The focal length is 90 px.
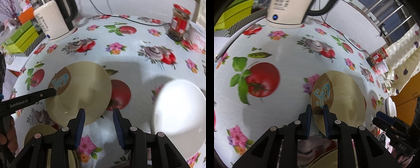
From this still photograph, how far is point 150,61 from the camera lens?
0.21 metres

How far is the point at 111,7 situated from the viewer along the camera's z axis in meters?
0.42

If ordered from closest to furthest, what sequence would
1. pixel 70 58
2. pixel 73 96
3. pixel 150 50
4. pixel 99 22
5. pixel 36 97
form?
pixel 36 97
pixel 73 96
pixel 150 50
pixel 70 58
pixel 99 22

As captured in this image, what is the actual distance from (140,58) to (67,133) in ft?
0.73

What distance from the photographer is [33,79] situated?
252mm

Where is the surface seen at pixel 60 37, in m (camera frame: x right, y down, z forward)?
(-0.172, -0.191, 0.324)

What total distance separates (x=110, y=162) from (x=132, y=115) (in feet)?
0.32

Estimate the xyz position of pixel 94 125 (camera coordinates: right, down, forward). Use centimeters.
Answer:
(-1.6, 7.6, 16.2)

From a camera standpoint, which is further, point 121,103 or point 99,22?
point 99,22

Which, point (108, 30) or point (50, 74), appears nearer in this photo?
point (50, 74)

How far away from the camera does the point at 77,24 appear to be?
385mm

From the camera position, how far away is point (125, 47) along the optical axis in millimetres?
245

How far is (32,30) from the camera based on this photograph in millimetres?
344

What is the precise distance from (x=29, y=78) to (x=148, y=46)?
1.329 feet

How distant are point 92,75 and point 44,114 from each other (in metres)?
0.15

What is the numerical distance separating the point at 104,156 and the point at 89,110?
3.60 inches

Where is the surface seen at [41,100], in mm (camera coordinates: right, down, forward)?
(-163, 43, 207)

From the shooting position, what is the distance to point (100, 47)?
0.26 metres

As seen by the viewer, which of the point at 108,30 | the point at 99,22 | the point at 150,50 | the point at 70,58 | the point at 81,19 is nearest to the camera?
the point at 150,50

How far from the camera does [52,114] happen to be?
165 millimetres

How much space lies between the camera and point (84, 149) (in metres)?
0.14

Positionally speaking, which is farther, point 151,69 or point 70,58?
point 70,58

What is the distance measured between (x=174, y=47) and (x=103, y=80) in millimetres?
264
